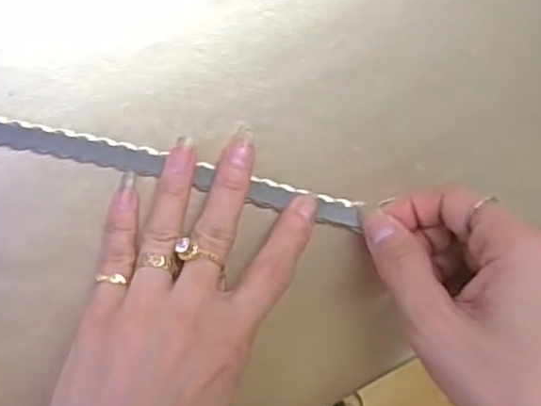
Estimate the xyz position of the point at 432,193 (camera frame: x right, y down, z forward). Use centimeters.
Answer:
(6.8, -0.5, 30.0)

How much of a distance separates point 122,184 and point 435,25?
0.16m

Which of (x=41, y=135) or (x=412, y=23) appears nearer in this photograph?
(x=41, y=135)

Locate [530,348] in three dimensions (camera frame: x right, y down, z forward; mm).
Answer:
(91, 52, 257)

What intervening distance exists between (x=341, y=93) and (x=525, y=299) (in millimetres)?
114

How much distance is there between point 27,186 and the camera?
273 millimetres

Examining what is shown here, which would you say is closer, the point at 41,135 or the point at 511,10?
the point at 41,135

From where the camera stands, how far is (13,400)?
286 millimetres

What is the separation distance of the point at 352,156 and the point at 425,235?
4.8cm

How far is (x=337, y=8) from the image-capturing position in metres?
0.30

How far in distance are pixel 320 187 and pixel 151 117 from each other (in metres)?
0.09

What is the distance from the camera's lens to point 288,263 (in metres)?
0.28

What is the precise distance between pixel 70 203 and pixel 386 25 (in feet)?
0.54

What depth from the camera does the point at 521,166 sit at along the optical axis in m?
0.34

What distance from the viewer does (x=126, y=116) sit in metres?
0.28

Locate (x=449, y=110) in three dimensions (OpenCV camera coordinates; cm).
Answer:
(8.2, -4.4, 32.4)

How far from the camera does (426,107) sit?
320mm

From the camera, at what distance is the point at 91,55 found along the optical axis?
0.27 metres

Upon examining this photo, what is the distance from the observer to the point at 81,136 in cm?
27.3

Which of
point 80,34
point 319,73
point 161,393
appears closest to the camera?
point 161,393

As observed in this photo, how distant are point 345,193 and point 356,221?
15 mm

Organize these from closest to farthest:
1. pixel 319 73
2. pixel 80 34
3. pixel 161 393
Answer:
pixel 161 393 → pixel 80 34 → pixel 319 73
